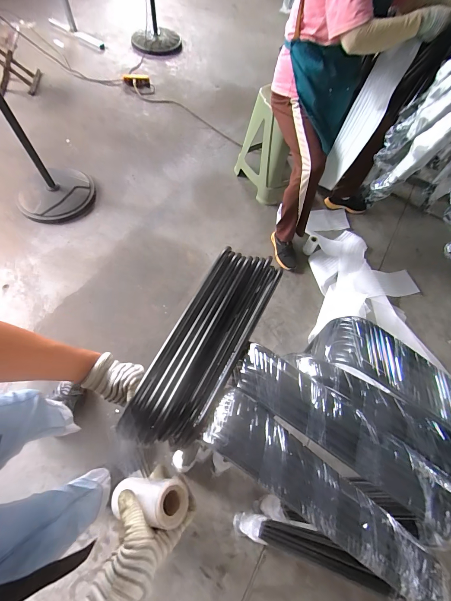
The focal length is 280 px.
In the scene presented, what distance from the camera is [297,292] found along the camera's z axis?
1.427 m

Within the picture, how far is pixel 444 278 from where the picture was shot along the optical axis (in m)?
1.449

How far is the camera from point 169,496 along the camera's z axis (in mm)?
322

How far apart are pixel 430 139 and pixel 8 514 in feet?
3.736

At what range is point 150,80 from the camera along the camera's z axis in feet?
6.187

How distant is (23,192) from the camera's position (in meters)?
1.494

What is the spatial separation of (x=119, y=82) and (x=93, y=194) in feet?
3.038

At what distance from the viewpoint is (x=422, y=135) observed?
27.81 inches

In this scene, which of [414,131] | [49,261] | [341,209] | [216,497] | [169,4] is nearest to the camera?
[414,131]

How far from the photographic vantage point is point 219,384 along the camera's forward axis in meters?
0.382

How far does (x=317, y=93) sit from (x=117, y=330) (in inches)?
50.61

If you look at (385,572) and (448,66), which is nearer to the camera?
(385,572)

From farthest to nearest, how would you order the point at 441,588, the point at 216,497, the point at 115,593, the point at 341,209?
1. the point at 341,209
2. the point at 216,497
3. the point at 441,588
4. the point at 115,593

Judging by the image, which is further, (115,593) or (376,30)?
(376,30)

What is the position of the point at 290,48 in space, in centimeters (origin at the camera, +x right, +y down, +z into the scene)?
(23.8, -92.7, 103.1)

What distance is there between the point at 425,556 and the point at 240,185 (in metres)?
1.710

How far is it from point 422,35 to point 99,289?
4.971 ft

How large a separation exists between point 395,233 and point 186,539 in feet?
5.582

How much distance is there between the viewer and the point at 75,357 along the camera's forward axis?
362mm

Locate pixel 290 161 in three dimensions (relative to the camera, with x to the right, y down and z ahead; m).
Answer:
(0.376, -0.807, 1.622)

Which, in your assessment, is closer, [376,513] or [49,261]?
[376,513]

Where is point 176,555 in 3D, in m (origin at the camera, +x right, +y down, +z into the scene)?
(-0.165, 0.860, 0.944)

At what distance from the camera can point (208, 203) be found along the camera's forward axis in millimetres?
1719
